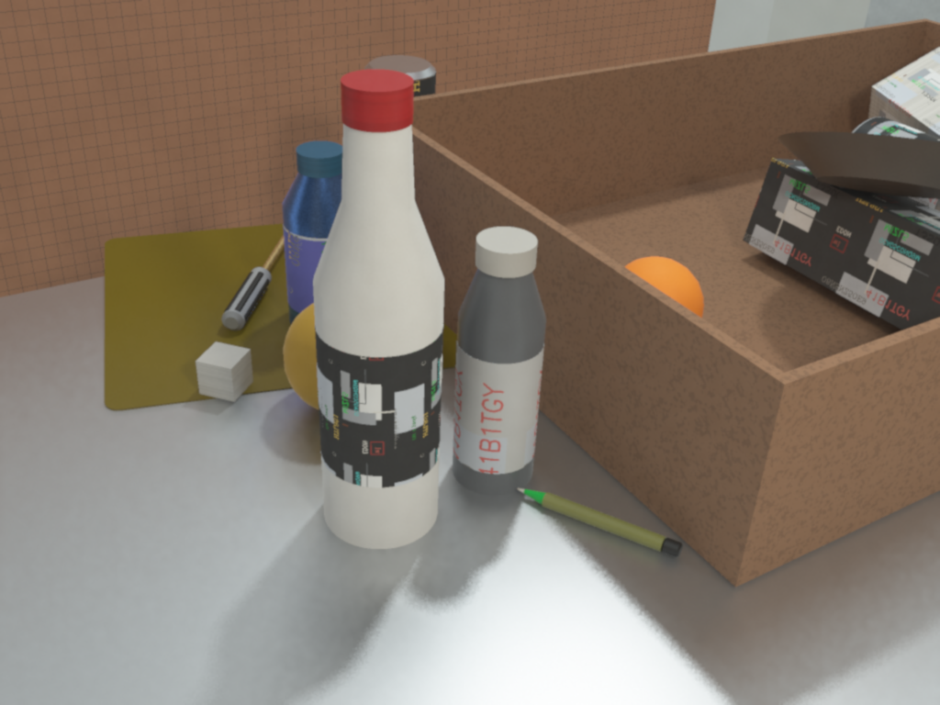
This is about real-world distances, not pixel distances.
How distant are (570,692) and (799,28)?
2.575 metres

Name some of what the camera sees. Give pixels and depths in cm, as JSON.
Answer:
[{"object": "bottle", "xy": [498, 365], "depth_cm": 51.8}, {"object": "pen", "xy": [607, 522], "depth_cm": 53.7}]

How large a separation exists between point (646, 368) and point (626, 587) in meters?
0.109

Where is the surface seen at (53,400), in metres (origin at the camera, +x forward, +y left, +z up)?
(0.622, 0.250, -0.029)

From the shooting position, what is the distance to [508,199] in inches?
23.71

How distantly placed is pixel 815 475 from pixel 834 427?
2.7 centimetres

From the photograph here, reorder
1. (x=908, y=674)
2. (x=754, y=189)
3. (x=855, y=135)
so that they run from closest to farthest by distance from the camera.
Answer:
(x=908, y=674), (x=855, y=135), (x=754, y=189)

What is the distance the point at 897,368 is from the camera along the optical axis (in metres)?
0.490

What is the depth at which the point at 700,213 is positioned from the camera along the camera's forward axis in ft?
2.887

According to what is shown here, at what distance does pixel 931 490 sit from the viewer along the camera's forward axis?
0.574 metres

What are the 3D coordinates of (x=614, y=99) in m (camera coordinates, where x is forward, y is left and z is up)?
(0.839, -0.117, 0.205)

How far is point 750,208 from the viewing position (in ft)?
2.927

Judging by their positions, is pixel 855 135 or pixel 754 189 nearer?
pixel 855 135

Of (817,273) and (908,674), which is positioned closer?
(908,674)

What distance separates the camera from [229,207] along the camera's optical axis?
113.1 cm

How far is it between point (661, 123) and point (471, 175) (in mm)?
307

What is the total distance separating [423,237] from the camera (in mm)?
459

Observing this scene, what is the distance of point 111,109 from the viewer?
1.017m
